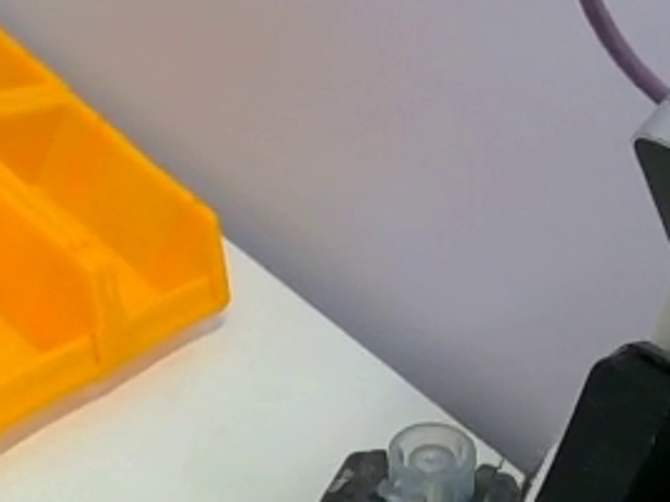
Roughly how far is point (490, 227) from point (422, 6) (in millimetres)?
170

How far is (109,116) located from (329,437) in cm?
36.4

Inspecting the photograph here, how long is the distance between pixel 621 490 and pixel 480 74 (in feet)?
1.93

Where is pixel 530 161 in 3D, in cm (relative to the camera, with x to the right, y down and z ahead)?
(14.7, -6.6, 74.0)

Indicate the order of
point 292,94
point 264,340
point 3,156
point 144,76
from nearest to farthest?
point 3,156 < point 264,340 < point 292,94 < point 144,76

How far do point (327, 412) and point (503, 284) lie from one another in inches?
6.97

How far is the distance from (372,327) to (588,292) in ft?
0.63

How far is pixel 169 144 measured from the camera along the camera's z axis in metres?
0.88

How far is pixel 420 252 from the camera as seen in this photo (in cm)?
80.4

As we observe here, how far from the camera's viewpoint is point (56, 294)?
614 mm

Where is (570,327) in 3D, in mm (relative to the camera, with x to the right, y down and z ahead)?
(187, 60, 766)

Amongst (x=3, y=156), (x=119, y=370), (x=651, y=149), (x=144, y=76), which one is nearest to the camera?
(x=651, y=149)

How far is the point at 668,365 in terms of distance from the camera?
18.8 centimetres

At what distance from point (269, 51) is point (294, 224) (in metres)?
0.14

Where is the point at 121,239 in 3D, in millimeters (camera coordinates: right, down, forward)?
(-149, -6, 736)

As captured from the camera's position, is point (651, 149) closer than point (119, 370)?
Yes

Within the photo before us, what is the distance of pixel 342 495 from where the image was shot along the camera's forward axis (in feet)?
0.41

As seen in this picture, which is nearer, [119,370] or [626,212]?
[119,370]

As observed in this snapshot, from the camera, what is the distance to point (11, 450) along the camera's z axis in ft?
1.86

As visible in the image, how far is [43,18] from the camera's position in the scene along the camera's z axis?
0.90 meters

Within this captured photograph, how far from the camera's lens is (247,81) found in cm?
82.6

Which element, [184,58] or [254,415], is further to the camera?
[184,58]

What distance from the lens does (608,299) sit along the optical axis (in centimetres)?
74.6
